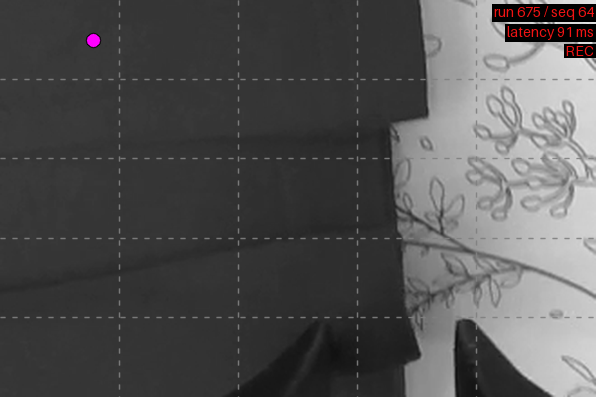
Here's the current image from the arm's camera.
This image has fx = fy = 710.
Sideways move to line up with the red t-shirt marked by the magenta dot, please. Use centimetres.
6.7 centimeters left.
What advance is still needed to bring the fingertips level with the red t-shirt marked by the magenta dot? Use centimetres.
About 5.4 centimeters.
